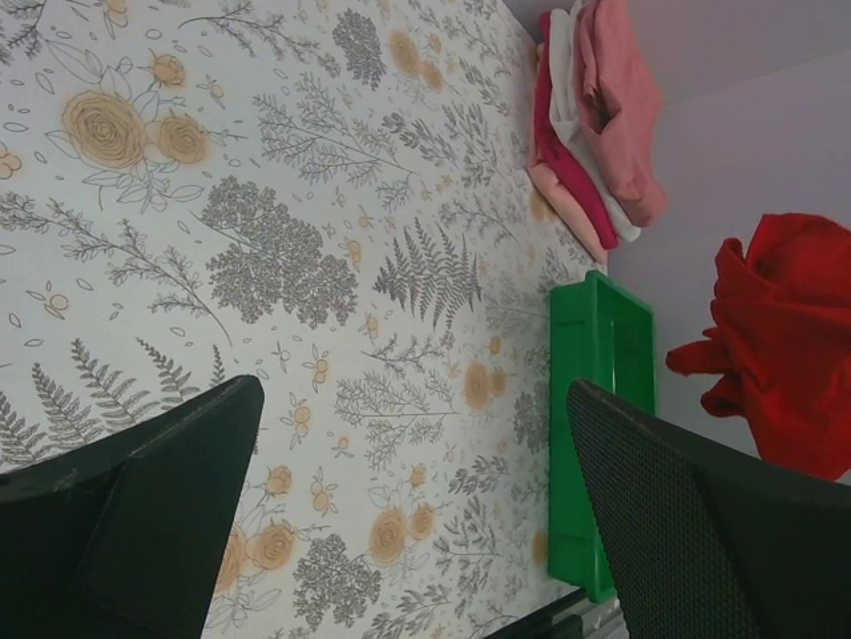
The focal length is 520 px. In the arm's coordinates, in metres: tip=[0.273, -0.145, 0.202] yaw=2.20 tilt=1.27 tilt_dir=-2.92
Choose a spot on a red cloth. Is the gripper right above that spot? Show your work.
Red cloth: at (778, 345)
Spot straight below the gripper: (124, 401)
Offset right in the image: about 0.372 m
Offset up in the image: about 0.052 m
Image right, in the arm's axes = (cos(yaw), sin(yaw)) = (cos(2.20), sin(2.20)) = (-0.589, 0.808)
Image up, in the arm's axes = (-sin(yaw), cos(yaw)) = (-0.808, -0.589)
Move = offset right * image right + offset up * image up = 0.372 * (-0.589, 0.808) + 0.052 * (-0.808, -0.589) = (-0.261, 0.270) m
New position = tip + move = (0.273, -0.145) + (-0.261, 0.270) = (0.012, 0.125) m
Distance to move = sqrt((-0.261)^2 + 0.270^2) = 0.376 m
Lined up (within 0.02 m)? 0.376 >= 0.02, so no
